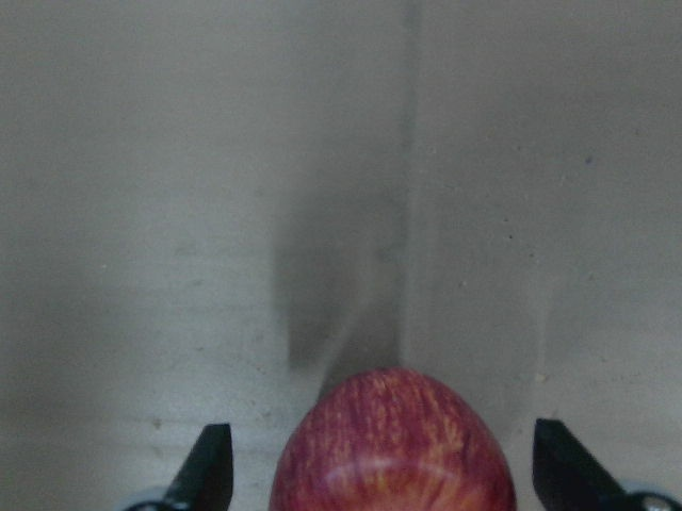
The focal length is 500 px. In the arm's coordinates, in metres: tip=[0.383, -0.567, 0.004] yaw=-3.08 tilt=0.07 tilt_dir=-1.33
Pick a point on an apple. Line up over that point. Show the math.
Apple: at (391, 442)
Spot straight below the gripper: (379, 432)
Offset right in the image ~ 0.000 m
Offset up in the image ~ 0.021 m, ignoring height (the point only appears below the landing spot because of the viewpoint)
Image right, in the arm's axes = (cos(yaw), sin(yaw)) = (cos(-3.08), sin(-3.08)) = (-0.998, -0.062)
Image up, in the arm's axes = (-sin(yaw), cos(yaw)) = (0.062, -0.998)
Move = offset right * image right + offset up * image up = 0.000 * (-0.998, -0.062) + 0.021 * (0.062, -0.998) = (0.001, -0.021) m
New position = tip + move = (0.383, -0.567) + (0.001, -0.021) = (0.384, -0.588) m
Distance to move = sqrt(0.001**2 + (-0.021)**2) = 0.021 m
Lined up already (within 0.02 m)? 0.021 >= 0.02, so no
